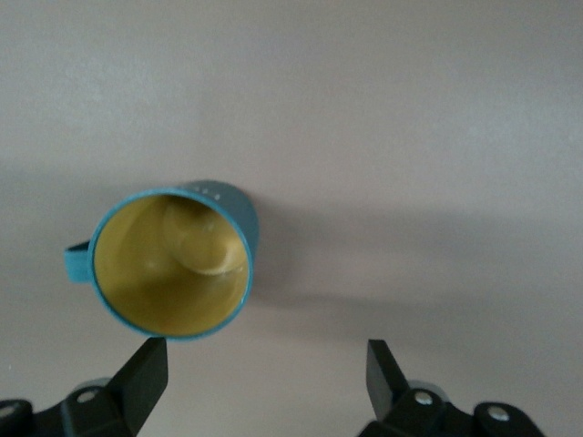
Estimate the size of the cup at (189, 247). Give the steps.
Actual span: about 11.4 cm
Edge pixels: (114, 315), (246, 197)
Span in the image = sqrt((246 - 114)^2 + (315 - 197)^2) = 177 px
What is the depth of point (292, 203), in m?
0.267
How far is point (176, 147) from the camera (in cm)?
25.9
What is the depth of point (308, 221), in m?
0.270
